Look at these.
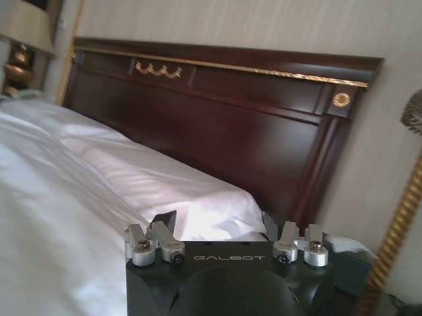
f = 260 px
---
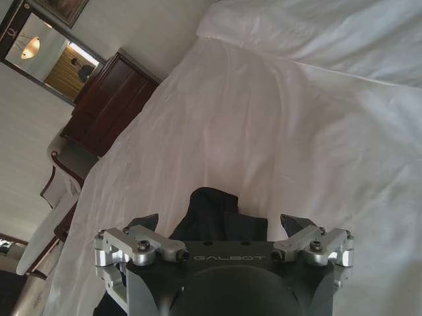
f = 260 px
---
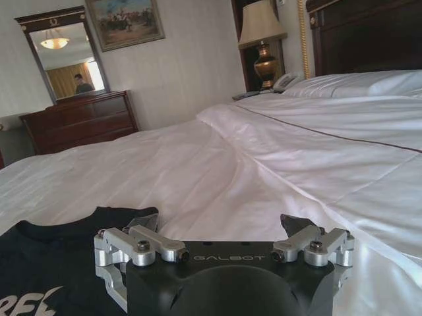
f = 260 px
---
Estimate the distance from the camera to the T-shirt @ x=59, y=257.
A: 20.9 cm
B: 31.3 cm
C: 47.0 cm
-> C: 47.0 cm
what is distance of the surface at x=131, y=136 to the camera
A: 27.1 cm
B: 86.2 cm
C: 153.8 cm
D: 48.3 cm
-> C: 153.8 cm
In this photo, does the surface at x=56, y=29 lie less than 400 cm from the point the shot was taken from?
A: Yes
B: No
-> A: Yes
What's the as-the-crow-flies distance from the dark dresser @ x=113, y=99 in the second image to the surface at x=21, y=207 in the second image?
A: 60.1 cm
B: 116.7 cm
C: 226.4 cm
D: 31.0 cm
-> C: 226.4 cm
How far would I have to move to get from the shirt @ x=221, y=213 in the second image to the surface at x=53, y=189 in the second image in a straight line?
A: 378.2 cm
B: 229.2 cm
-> A: 378.2 cm
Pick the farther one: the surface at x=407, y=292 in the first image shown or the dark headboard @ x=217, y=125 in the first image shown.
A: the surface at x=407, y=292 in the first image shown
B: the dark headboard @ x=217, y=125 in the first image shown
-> B: the dark headboard @ x=217, y=125 in the first image shown
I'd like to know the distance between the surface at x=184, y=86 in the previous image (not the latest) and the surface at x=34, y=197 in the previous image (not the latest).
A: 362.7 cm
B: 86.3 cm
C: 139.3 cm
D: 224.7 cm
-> A: 362.7 cm
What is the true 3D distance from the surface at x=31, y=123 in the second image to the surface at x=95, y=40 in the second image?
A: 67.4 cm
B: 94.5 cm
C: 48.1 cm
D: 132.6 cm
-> D: 132.6 cm
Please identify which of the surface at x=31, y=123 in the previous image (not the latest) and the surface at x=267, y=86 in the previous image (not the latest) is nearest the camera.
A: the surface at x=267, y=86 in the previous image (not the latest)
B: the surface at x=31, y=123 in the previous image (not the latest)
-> A: the surface at x=267, y=86 in the previous image (not the latest)
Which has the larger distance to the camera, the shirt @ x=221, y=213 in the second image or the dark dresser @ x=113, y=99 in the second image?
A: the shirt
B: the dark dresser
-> B: the dark dresser
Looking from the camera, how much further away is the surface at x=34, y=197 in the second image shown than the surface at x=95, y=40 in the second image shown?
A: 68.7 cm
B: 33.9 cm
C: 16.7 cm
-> A: 68.7 cm
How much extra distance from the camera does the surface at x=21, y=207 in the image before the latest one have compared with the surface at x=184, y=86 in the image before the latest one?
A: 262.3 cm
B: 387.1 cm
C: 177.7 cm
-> A: 262.3 cm
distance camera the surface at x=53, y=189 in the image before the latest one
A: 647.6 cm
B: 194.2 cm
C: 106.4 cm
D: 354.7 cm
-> D: 354.7 cm
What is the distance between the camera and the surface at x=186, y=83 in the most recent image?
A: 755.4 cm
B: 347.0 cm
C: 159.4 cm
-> B: 347.0 cm
